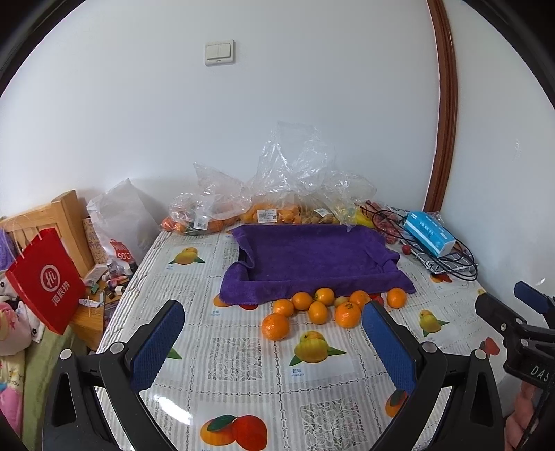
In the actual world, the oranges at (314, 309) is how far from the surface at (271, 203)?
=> Approximately 33.2 centimeters.
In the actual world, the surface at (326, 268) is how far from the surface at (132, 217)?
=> Approximately 56.0 centimeters.
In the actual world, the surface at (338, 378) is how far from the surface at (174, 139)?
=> Approximately 71.6 centimeters.
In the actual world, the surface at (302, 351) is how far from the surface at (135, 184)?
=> Approximately 72.4 centimeters.
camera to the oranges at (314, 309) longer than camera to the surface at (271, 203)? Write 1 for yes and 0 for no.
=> 0
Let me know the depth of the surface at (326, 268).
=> Somewhere near 44.6 centimeters.
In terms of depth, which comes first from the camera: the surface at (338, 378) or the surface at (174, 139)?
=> It looks like the surface at (338, 378) is nearer.
